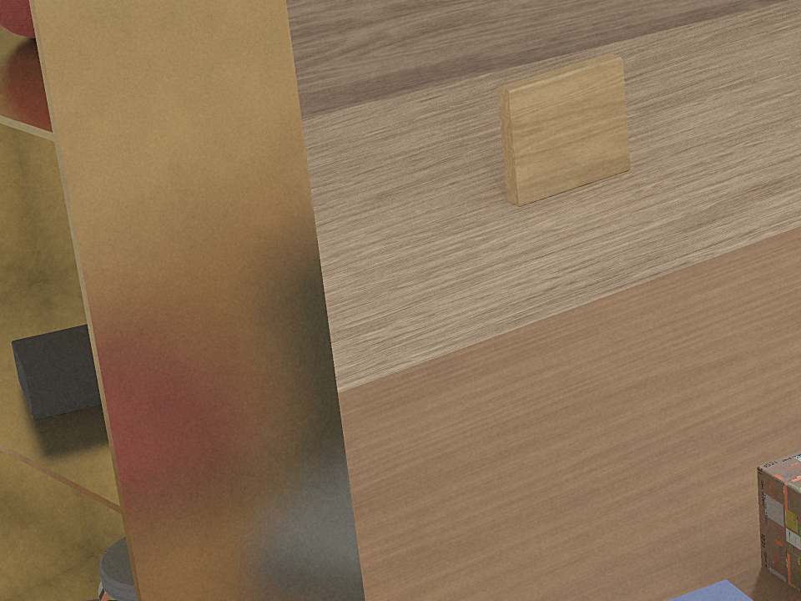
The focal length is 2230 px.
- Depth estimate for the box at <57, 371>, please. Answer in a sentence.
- The scene depth at the box at <57, 371> is 139 cm.
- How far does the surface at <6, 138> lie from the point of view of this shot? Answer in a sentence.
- From the viewpoint of this photo, the surface at <6, 138> is 156 cm away.
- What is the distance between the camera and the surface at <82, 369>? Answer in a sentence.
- Looking through the camera, the surface at <82, 369> is about 140 cm away.
